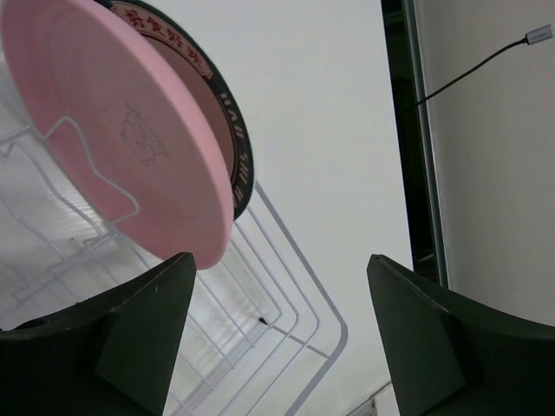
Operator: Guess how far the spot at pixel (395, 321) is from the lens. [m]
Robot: The camera is 0.114 meters from the spot at pixel (395, 321).
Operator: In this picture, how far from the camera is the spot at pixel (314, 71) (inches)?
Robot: I'd say 18.5 inches.
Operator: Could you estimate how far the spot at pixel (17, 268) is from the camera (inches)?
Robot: Close to 11.1 inches.
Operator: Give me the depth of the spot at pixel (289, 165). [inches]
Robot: 17.5 inches, roughly.
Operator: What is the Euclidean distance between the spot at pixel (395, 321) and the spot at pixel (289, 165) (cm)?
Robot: roughly 34.6 centimeters
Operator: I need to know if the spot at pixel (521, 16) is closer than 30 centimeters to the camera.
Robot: no
